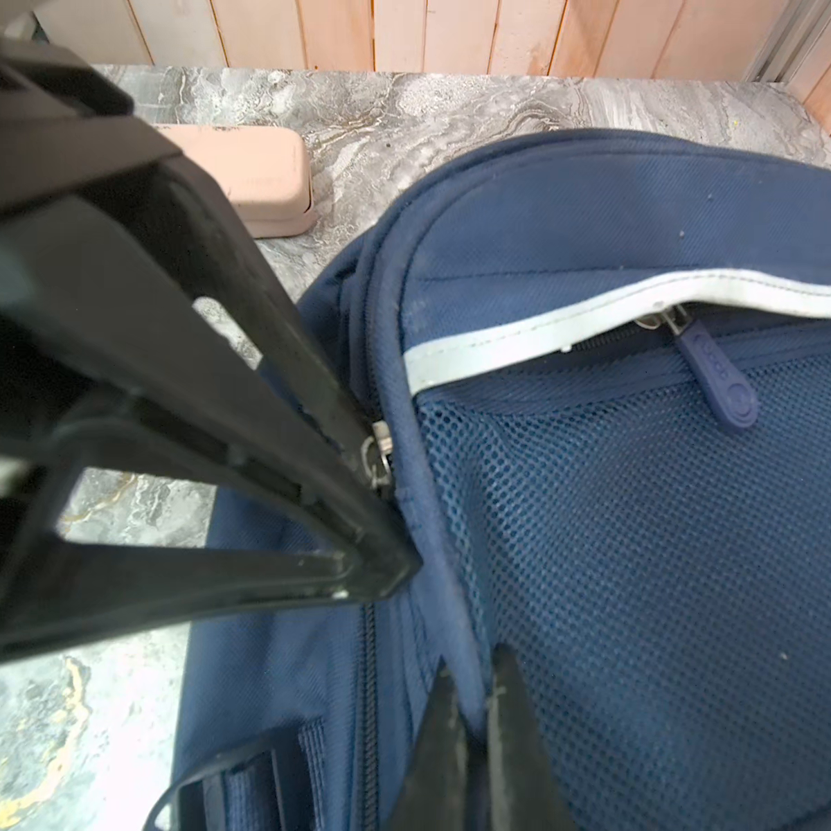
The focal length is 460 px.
Operator: For moving the student bag at (773, 539) to the pink case at (262, 180), state the direction in the image: up or down.
Robot: up
Operator: Should the gripper move right or left so that it ends up farther from the student bag at (773, 539)?
Robot: left
Operator: Would carrying the student bag at (773, 539) to the pink case at (262, 180) move it farther from the camera or closer to the camera?
Robot: farther
Operator: In which horizontal direction in the image should the gripper be moved to increase its clearance from the pink case at (262, 180)?
Robot: right
